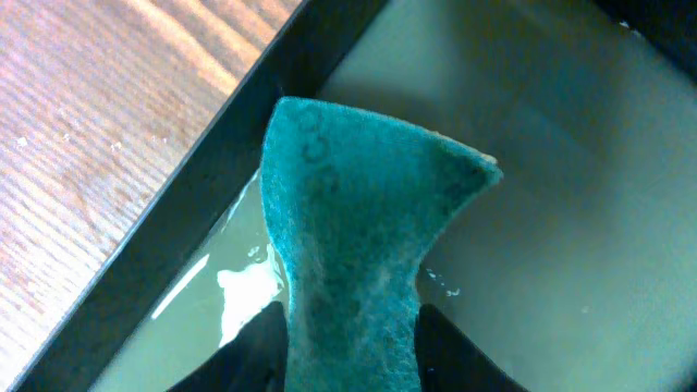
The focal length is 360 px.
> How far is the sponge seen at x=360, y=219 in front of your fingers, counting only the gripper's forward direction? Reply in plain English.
The remaining forward travel before the fingers are even with the sponge seen at x=360, y=219 is 9 mm.
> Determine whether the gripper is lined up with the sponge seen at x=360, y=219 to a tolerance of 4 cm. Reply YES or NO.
YES
